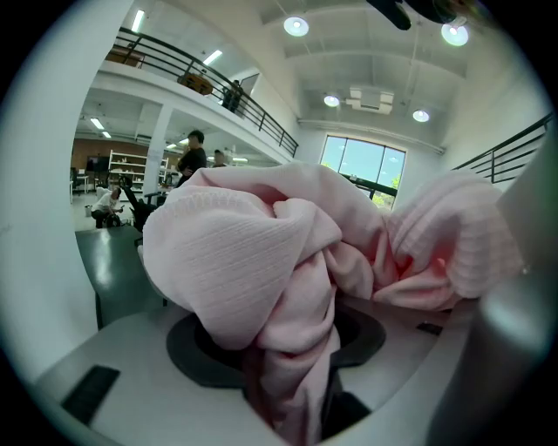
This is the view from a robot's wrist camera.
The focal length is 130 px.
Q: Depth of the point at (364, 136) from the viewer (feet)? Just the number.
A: 14.6
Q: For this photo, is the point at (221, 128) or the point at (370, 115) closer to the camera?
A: point at (221, 128)
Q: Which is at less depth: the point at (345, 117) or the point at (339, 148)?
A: point at (345, 117)
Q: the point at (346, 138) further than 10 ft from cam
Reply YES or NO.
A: YES
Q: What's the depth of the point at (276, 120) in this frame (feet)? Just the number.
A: 14.5
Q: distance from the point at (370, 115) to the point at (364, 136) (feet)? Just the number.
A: 3.0
